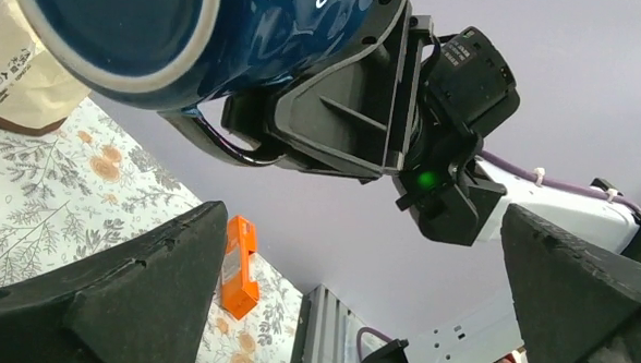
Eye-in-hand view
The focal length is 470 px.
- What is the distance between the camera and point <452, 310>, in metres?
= 0.877
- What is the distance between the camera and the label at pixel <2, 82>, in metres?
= 0.495
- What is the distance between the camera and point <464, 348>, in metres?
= 0.504
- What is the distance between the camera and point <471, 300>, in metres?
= 0.869
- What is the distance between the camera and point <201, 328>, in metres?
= 0.135
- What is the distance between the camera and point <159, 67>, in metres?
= 0.119
